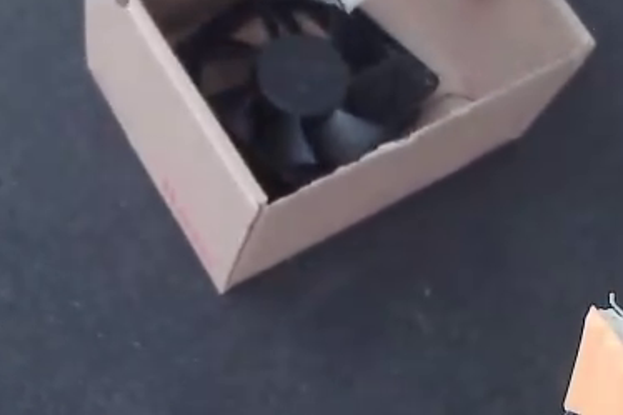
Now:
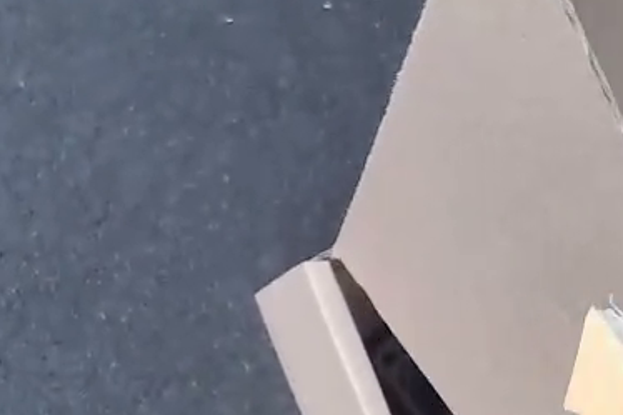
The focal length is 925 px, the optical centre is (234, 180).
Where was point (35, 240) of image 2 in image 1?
out of view
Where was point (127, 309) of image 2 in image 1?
[2, 80]
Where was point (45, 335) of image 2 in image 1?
out of view
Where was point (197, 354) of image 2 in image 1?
[50, 103]
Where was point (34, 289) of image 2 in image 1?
out of view
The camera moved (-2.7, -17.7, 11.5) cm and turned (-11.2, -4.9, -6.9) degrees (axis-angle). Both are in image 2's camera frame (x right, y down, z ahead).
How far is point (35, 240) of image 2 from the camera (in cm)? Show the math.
Match in image 1: out of view, so can't triangulate
Depth by eye ≈ 28.8 cm
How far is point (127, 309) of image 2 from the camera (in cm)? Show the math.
Match in image 1: (2, 80)
Lens distortion: too large to triangulate
Depth by eye ≈ 28.7 cm
